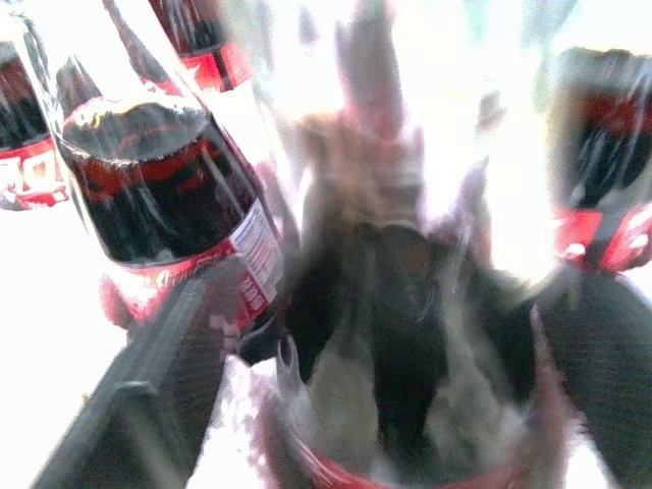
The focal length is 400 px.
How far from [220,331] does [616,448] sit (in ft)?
0.227

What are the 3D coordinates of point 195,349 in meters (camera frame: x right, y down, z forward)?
(-0.021, 0.017, 0.065)

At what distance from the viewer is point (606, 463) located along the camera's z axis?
0.063 m

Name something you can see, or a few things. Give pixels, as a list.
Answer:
- bottle (409, 295)

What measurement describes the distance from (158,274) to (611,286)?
11.4 centimetres

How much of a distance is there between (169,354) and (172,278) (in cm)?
6.9

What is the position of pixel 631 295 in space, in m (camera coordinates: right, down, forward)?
(0.050, 0.008, 0.064)

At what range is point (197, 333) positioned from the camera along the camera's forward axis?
0.066m

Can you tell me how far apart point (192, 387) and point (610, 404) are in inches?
2.68

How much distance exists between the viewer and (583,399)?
71mm

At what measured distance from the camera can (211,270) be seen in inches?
3.13

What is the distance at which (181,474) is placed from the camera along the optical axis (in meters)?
0.063

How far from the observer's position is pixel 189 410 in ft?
0.205

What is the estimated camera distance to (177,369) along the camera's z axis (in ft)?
0.193

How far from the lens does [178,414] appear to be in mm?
59
